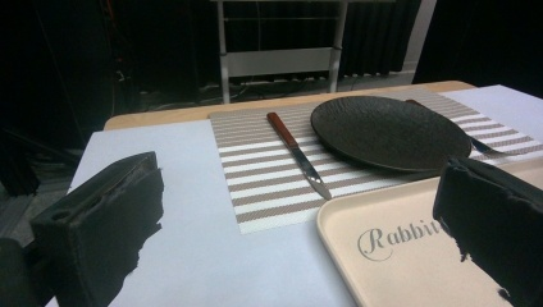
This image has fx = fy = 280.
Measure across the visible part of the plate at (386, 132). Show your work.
Physical size ≈ 20.1 cm
Opposite edges: (312, 118), (470, 149)
Size in pixels = sqrt((470 - 312)^2 + (149 - 118)^2) = 161 px
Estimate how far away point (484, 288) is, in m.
0.210
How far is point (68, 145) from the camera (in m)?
1.245
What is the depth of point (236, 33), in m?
1.883
